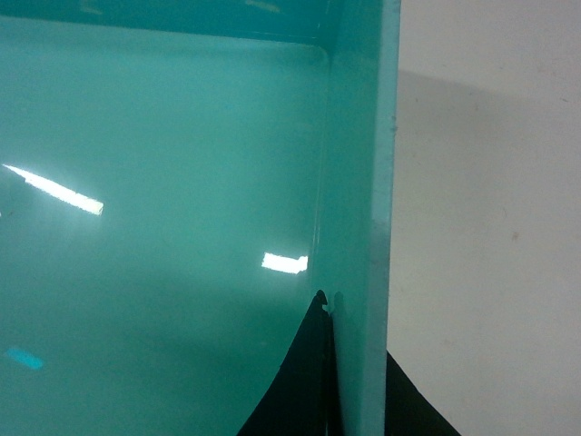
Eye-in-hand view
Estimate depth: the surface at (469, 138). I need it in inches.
Looks like 6.7 inches.
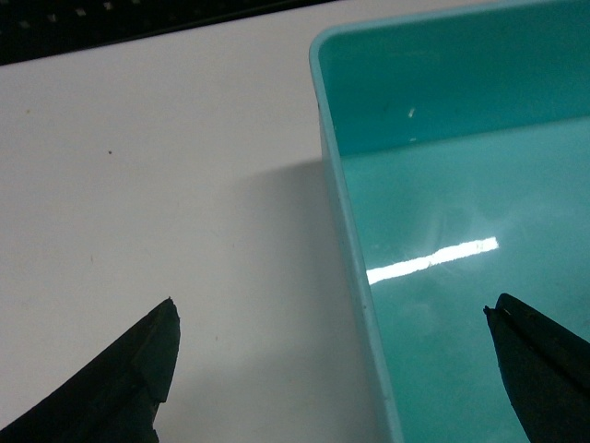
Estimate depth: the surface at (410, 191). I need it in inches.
Looks like 9.4 inches.
